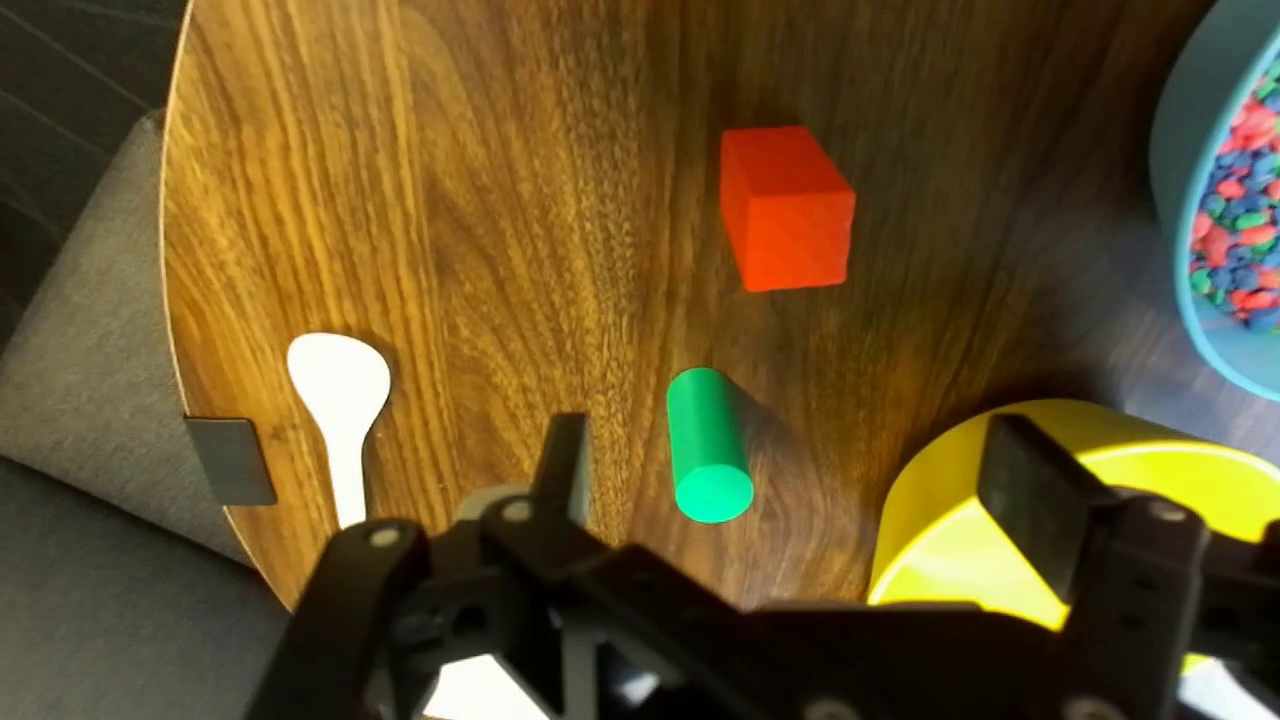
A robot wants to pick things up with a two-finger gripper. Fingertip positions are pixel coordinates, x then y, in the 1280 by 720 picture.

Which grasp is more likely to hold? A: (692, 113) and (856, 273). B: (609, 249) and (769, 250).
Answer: A

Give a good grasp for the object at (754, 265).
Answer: [[696, 205], [857, 195]]

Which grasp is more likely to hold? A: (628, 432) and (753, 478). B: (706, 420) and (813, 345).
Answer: A

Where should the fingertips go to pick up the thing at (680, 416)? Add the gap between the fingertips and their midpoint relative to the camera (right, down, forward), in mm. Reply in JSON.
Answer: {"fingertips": [[643, 448], [768, 428]], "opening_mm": 50, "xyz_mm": [24, 30, 288]}

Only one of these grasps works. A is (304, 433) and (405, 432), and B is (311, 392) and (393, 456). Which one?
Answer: A

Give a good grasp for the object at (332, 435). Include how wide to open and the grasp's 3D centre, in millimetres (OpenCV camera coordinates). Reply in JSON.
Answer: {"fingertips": [[301, 427], [407, 423]], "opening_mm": 45, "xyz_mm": [-124, 27, 313]}

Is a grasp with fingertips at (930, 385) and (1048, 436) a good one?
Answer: No

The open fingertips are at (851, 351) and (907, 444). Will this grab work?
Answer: No

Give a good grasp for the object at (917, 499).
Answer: [[881, 439], [977, 496]]

